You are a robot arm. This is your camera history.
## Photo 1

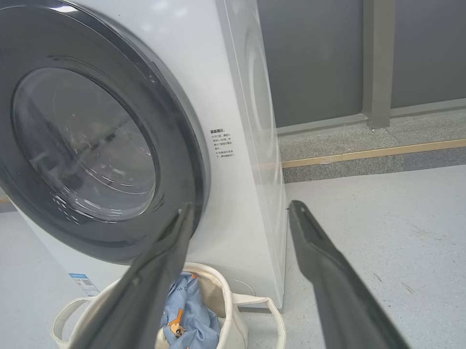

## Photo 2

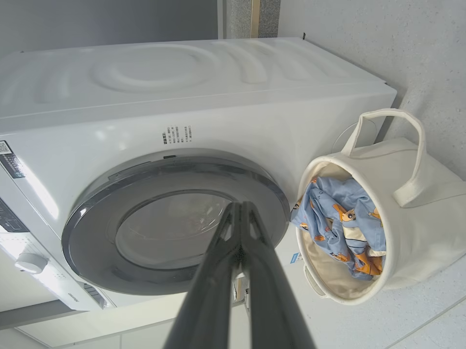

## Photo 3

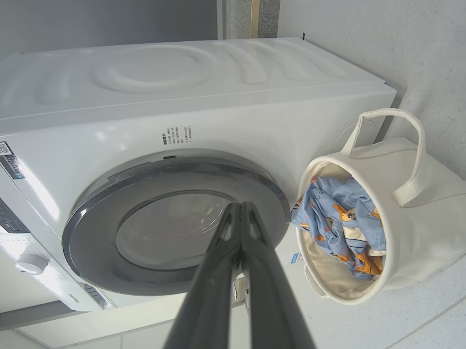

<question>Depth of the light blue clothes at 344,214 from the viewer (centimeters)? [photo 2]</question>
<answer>45.2 centimeters.</answer>
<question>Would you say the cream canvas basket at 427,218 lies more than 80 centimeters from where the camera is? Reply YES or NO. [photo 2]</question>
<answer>NO.</answer>
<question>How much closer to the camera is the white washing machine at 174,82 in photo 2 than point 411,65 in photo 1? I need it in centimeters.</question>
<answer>71.0 centimeters.</answer>
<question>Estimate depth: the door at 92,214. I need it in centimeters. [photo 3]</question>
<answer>43.3 centimeters.</answer>
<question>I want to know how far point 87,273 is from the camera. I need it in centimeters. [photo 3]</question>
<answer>54.4 centimeters.</answer>
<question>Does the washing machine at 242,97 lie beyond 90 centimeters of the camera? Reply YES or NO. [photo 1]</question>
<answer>NO.</answer>
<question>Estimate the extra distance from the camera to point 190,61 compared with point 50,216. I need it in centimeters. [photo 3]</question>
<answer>9.1 centimeters.</answer>
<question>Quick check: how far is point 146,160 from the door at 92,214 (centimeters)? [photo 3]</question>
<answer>13.9 centimeters.</answer>
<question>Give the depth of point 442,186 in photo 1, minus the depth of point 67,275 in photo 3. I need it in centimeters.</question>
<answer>31.7 centimeters.</answer>
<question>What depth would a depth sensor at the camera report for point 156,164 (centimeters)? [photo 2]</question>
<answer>40.8 centimeters.</answer>
